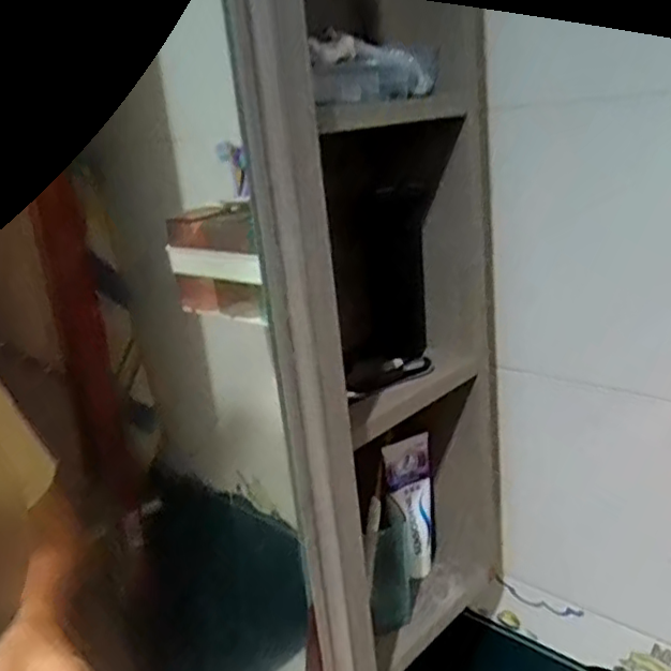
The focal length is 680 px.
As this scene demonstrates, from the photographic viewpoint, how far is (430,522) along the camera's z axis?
0.68m

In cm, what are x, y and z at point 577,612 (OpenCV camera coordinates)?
(25.0, 28.7, 70.8)

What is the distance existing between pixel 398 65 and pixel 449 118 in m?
0.06

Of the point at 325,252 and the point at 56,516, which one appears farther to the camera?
the point at 56,516

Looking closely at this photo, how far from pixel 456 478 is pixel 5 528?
50.6 cm

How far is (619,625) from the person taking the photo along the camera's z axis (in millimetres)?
677

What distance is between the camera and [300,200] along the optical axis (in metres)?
0.40

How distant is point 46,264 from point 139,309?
22.7cm

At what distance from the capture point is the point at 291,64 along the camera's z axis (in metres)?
0.38

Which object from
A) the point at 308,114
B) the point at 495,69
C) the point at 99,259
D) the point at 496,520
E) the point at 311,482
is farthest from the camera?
the point at 99,259

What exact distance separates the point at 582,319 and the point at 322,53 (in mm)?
334

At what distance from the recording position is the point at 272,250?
1.293ft

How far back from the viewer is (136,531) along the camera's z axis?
100.8cm

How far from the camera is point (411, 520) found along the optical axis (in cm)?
67.2

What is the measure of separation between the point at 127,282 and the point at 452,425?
2.146ft

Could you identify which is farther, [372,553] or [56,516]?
[56,516]

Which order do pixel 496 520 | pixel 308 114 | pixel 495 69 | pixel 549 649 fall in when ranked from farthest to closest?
pixel 549 649 → pixel 496 520 → pixel 495 69 → pixel 308 114

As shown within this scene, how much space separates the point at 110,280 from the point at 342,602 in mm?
776

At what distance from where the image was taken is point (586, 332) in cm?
62.8

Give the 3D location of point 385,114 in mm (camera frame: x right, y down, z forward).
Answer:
(37, -166, 511)

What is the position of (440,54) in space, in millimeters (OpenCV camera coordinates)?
(83, -223, 541)

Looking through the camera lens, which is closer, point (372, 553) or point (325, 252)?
point (325, 252)

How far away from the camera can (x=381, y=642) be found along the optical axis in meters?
0.61
